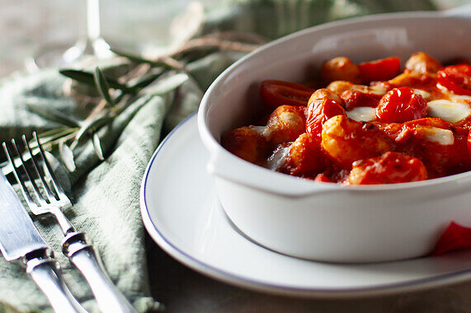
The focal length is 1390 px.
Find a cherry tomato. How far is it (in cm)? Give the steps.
Position in the image: (388, 170)
Edges: (349, 174), (425, 166)
Apparent span = √((425 - 349)² + (174 - 166)²) = 76 px
Real span ≈ 3.6 cm
Depth = focal length × real span / apparent span = 1390 × 3.6 / 76 = 65.8 cm
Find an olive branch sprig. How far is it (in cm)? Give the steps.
Position in the image: (124, 90)
Edges: (38, 137), (249, 34)
Apparent span = √((249 - 38)² + (137 - 34)²) = 235 px
Real span ≈ 14.7 cm
Depth = focal length × real span / apparent span = 1390 × 14.7 / 235 = 86.9 cm
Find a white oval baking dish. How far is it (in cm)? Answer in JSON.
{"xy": [407, 203], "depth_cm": 63.2}
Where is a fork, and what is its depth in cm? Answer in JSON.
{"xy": [84, 257], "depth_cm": 67.0}
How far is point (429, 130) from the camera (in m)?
0.689
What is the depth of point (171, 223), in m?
0.680
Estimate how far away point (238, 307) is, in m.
0.669
